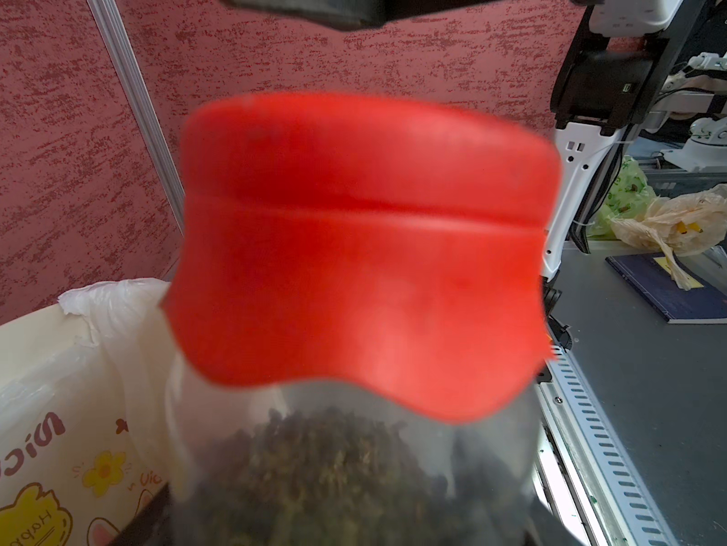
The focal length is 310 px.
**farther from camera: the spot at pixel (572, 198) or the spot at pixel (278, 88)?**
The spot at pixel (278, 88)

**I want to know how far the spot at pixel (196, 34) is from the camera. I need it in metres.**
0.587m

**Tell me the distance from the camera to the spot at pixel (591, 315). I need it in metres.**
0.629m

